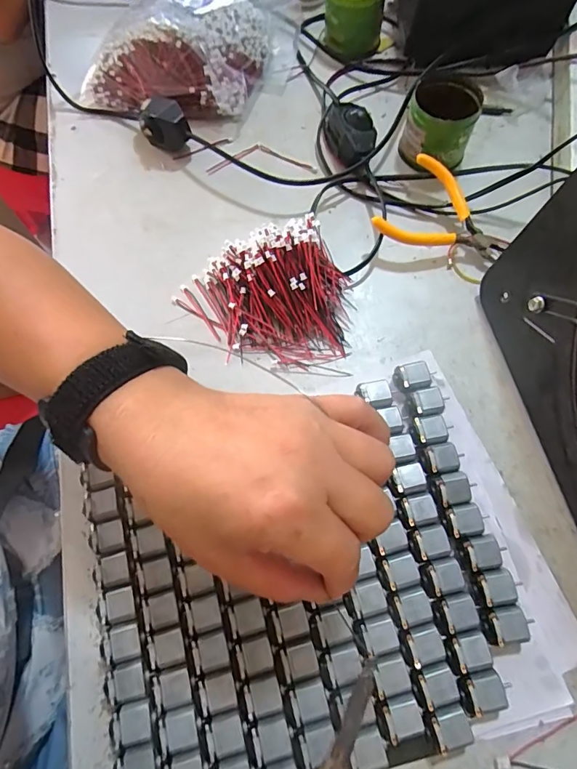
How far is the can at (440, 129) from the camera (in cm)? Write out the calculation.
Endpoints: (451, 76), (451, 171)
Actual size ≈ 8.0 cm
Size in the image = 171 − 76 = 95 px
Focal length ≈ 440 px
Distance from the camera = focal length × actual size / size in the image = 440 × 8.0 / 95 = 37.1 cm
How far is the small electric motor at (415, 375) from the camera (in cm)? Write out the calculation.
Endpoints: (393, 381), (430, 372)
Actual size ≈ 2.7 cm
Size in the image = √((430 − 393)² + (381 − 372)²) = 38 px
Distance from the camera = focal length × actual size / size in the image = 440 × 2.7 / 38 = 31.3 cm
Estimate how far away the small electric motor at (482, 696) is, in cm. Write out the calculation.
Endpoints: (461, 699), (505, 689)
Actual size ≈ 2.5 cm
Size in the image = √((505 − 461)² + (699 − 689)²) = 45 px
Distance from the camera = focal length × actual size / size in the image = 440 × 2.5 / 45 = 24.4 cm
